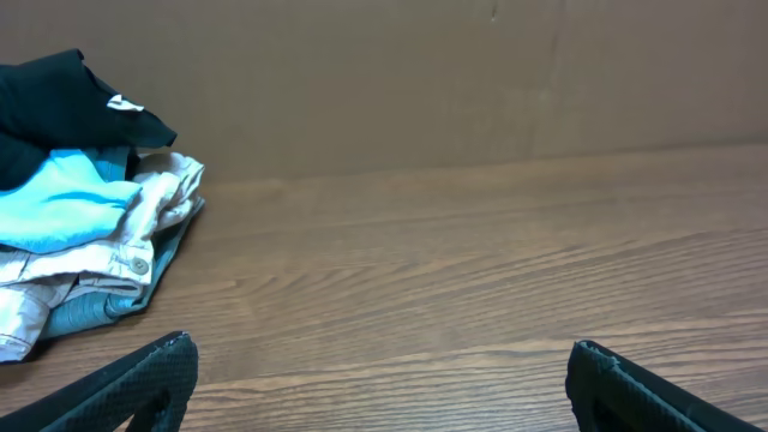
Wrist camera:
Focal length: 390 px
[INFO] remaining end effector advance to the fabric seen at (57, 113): 0.253 m
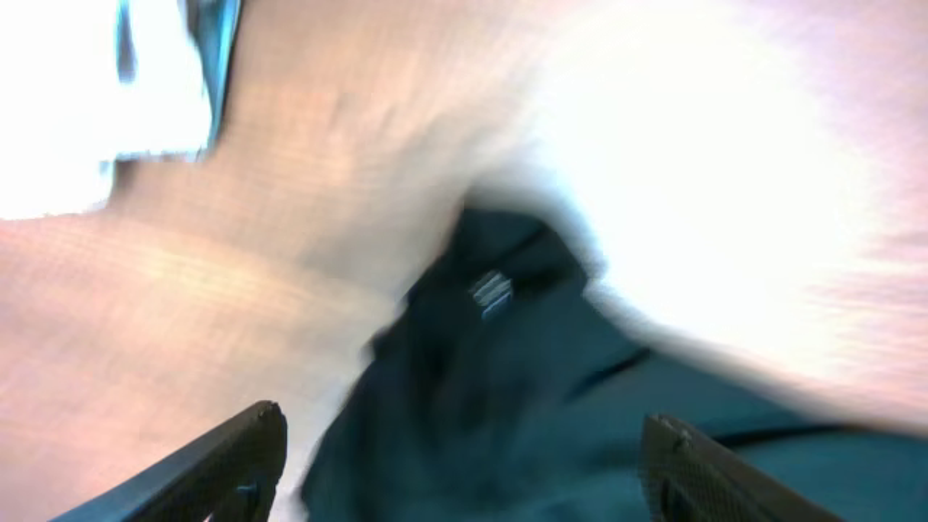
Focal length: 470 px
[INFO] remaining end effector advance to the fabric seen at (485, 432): 0.170 m
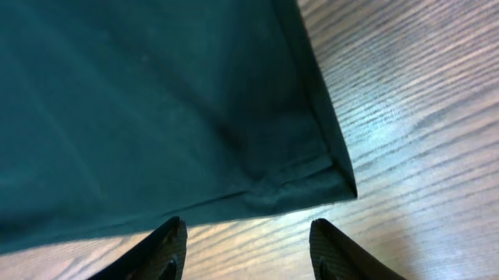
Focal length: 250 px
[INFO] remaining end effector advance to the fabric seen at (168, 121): 0.061 m
